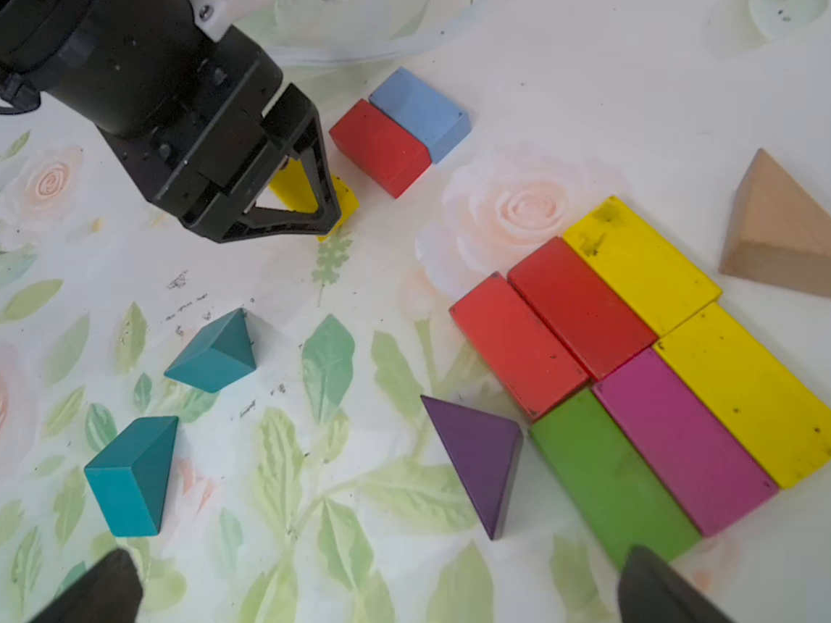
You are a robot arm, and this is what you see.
**Question:** What forward distance along the approach axis separates the fingertips from the purple triangle seen at (483, 439)? (Unit: centimetres)
**Answer:** Approximately 8.3 cm

**Question:** Distance from the end of the fingers to the tan triangle seen at (787, 245), please. (Unit: centimetres)
**Answer:** Approximately 18.6 cm

**Question:** How much lateral travel brings the tool tip in line with the purple triangle seen at (483, 439)? (Unit: centimetres)
**Answer:** Right by 4.0 cm

